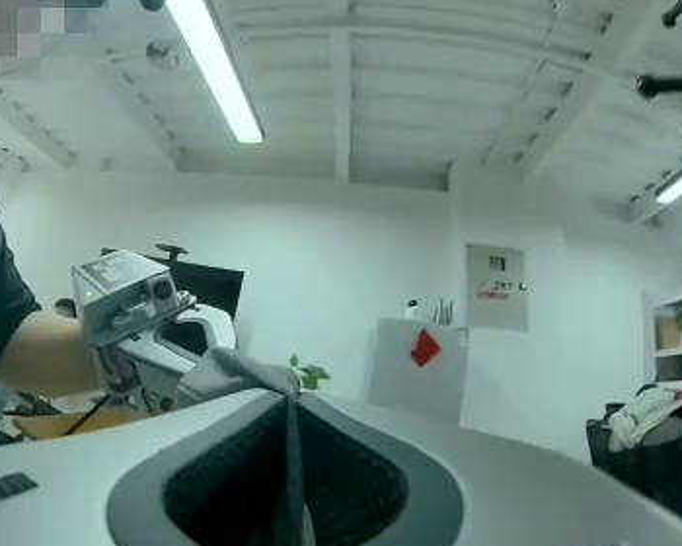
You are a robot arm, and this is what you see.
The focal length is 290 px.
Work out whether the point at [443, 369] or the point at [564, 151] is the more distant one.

The point at [564, 151]

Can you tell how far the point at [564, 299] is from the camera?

194 centimetres

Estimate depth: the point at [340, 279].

218 centimetres

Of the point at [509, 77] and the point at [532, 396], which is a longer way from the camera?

The point at [532, 396]

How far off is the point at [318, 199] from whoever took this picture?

237 centimetres

